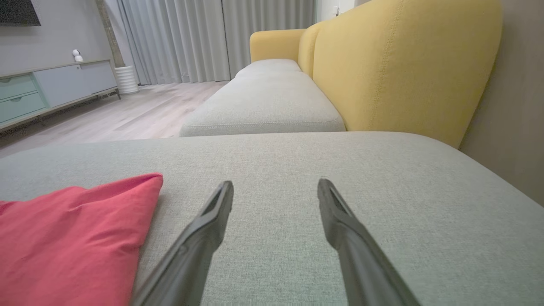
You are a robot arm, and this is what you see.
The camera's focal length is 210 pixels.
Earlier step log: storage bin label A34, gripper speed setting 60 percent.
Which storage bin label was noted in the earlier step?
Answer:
The storage bin label noted was A34.
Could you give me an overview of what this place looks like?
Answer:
This looks like a living room seen from just above a light grey seat, with two gripper fingers reaching in from the bottom. A piece of red fabric lies at the lower left, and a yellow upholstered back runs along the right side. Farther off are grey curtains, a pale wood-look floor and a low cabinet along the left wall.
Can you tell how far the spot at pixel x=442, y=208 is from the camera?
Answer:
249 mm
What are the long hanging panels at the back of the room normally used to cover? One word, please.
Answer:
Windows
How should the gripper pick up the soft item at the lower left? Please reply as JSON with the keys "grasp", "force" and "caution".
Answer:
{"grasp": "pinch a raised edge or fold of the fabric", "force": "light", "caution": "avoid catching the seat upholstery underneath"}
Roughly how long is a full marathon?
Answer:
About 42 kilometres
